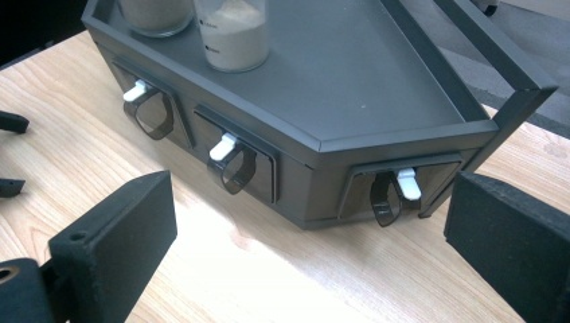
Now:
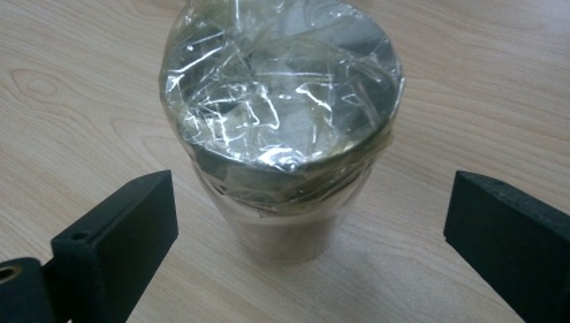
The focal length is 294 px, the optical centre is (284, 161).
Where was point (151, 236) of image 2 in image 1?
on the gripper
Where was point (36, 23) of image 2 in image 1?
hidden
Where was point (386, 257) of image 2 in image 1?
out of view
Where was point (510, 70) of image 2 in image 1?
out of view
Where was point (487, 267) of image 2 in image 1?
on the gripper
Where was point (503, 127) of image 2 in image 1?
out of view
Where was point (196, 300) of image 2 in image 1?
out of view
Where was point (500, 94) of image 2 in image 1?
out of view
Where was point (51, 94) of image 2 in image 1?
out of view
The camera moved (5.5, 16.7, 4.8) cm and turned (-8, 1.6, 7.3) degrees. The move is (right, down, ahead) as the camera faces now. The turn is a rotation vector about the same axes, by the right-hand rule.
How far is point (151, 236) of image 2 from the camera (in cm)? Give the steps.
Match in image 1: it moves with the camera, so can't triangulate
Depth: about 7.8 cm
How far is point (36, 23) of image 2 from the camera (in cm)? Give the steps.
Match in image 1: hidden, so can't triangulate
Depth: about 22.1 cm
